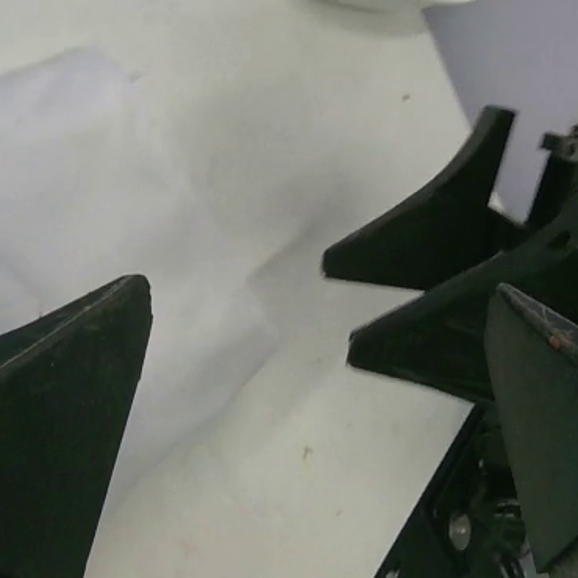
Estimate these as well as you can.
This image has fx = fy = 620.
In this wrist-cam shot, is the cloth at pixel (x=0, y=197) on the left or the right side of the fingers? left
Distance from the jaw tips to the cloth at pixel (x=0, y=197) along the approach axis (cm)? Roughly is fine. 11 cm
